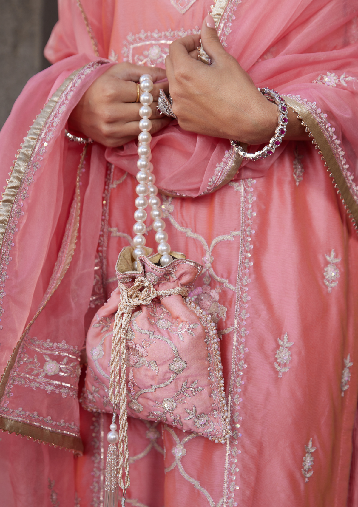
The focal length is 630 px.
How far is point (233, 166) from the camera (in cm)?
50.3
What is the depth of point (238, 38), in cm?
51.1
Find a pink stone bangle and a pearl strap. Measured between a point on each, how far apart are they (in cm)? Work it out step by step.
Pink stone bangle: at (277, 131), depth ≈ 48.2 cm
Pearl strap: at (147, 183), depth ≈ 52.3 cm
Offset in the image plane ≈ 10.7 cm
Depth offset = 52.3 − 48.2 = 4.1 cm
Straight-line distance = √(offset in the image plane² + depth offset²) = √(10.7² + 4.1²) = 11.5 cm
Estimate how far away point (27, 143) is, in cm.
52.2
